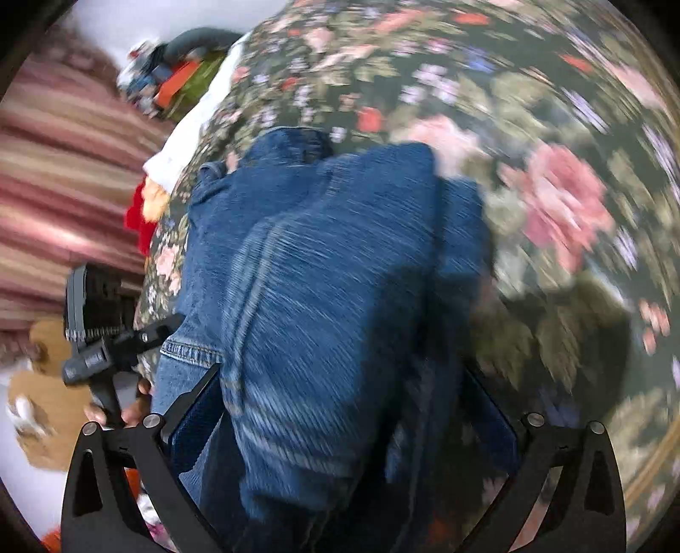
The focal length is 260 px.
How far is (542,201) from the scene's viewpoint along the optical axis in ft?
0.276

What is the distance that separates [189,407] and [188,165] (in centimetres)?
44.2

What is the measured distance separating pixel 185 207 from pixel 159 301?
0.157m

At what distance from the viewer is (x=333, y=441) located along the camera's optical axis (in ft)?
0.219

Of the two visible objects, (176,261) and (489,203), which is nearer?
(489,203)

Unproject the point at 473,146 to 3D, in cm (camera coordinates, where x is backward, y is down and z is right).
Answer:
(-10.0, -6.7, 6.2)

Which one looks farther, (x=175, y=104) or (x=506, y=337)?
(x=175, y=104)

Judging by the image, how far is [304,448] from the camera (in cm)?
6.6

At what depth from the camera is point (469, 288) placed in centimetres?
8.5

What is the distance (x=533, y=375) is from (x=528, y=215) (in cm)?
6.8

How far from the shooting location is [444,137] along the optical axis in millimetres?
107

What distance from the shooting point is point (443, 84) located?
10.0 centimetres

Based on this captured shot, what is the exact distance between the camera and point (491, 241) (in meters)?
0.100

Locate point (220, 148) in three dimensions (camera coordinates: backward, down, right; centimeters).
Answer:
(-31.7, -20.5, -18.2)

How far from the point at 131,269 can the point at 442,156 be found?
6.535ft

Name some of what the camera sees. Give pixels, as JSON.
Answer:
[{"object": "jeans", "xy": [331, 276]}, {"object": "striped curtain", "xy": [63, 191]}]

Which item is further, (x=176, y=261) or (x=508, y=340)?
(x=176, y=261)

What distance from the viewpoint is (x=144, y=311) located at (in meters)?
0.340
